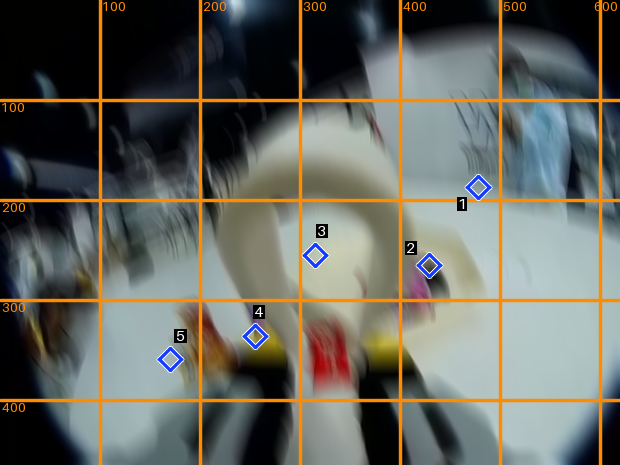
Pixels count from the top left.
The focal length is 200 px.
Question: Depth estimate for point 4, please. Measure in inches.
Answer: 6.7 in

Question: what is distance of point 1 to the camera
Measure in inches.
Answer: 68.3 in

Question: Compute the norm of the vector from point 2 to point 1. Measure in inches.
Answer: 92.3 in

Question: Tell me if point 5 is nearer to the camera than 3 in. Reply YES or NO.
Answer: NO

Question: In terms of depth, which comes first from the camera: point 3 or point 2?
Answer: Point 2

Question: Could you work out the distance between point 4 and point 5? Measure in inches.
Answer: 3.8 in

